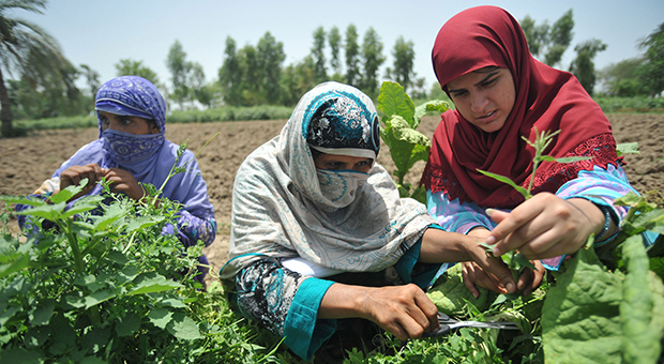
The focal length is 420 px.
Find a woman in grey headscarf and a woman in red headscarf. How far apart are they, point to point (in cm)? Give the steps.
Woman in grey headscarf: pixel (333, 230), depth ≈ 92.0 cm
Woman in red headscarf: pixel (501, 148), depth ≈ 93.7 cm
Offset across the image ≈ 41.8 cm
Depth offset = 93.7 − 92.0 = 1.7 cm
Distance = √(offset across the image² + depth offset²) = √(41.8² + 1.7²) = 41.8 cm
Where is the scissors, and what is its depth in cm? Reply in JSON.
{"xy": [456, 324], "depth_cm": 67.3}
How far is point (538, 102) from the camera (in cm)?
92.5
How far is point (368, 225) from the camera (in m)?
0.963
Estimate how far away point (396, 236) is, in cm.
91.2
